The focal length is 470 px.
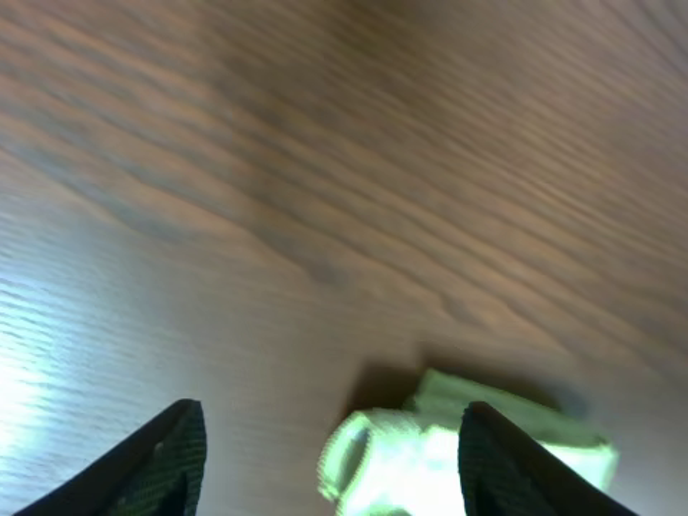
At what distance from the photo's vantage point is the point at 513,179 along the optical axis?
0.265m

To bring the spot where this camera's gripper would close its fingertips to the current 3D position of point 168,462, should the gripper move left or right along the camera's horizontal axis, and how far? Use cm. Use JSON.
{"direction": "left", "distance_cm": 2.5}

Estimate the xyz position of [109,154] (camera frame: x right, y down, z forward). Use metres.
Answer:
(-0.098, -0.043, 0.189)

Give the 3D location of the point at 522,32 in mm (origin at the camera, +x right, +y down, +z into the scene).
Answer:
(96, -122, 253)

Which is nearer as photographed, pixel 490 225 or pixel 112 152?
pixel 112 152

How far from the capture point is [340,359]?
0.243m

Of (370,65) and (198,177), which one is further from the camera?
(370,65)

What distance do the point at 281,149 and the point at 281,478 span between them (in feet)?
0.551

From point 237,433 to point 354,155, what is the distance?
0.490ft

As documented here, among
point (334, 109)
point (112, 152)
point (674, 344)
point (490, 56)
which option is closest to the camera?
point (112, 152)

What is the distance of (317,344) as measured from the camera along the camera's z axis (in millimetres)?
237

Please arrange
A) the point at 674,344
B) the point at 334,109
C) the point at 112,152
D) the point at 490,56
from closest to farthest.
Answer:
the point at 112,152
the point at 334,109
the point at 490,56
the point at 674,344

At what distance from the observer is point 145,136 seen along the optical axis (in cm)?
19.3

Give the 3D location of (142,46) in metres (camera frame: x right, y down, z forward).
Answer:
(-0.083, -0.087, 0.187)

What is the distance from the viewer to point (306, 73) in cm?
21.4

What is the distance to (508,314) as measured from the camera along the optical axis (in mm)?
279

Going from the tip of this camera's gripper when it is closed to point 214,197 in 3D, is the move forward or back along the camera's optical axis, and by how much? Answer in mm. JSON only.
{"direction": "forward", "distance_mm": 112}

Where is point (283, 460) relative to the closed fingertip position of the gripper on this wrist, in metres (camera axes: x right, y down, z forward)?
(-0.028, 0.072, 0.146)

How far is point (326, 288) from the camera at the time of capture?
23.4 centimetres

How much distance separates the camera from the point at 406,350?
0.257 m

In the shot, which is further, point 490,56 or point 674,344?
point 674,344

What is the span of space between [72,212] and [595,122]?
285mm

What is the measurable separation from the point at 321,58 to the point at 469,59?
0.266ft

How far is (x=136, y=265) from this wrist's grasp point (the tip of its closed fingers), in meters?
0.139

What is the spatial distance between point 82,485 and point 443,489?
0.216 meters

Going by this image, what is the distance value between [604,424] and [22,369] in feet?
1.148

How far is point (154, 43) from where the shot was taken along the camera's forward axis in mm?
189
